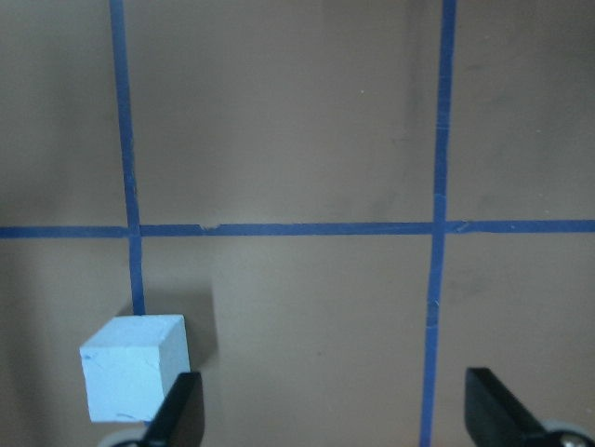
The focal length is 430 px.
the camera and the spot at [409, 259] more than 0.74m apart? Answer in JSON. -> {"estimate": false}
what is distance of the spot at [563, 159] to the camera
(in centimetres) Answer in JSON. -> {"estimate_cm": 32.5}
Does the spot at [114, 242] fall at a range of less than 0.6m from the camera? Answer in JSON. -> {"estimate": true}
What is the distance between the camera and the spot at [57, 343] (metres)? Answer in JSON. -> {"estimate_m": 0.377}
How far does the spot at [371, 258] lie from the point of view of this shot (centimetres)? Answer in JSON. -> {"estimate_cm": 34.7}
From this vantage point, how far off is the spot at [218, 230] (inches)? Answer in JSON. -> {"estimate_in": 13.7}
